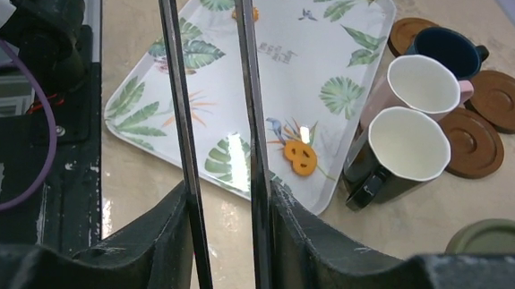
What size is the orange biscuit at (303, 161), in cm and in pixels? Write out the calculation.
Real size ~ 4.9 cm
Edges: (291, 141), (311, 173)
Size in pixels = sqrt((311 - 291)**2 + (173 - 141)**2) = 38 px
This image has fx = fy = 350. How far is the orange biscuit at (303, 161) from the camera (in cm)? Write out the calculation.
Depth = focal length * real size / size in pixels = 350 * 4.9 / 38 = 45.1 cm
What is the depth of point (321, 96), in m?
0.50
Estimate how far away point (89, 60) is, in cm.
49.6
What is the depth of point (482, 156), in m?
0.47
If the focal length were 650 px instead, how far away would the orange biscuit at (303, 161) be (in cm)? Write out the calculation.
Depth = focal length * real size / size in pixels = 650 * 4.9 / 38 = 83.8 cm
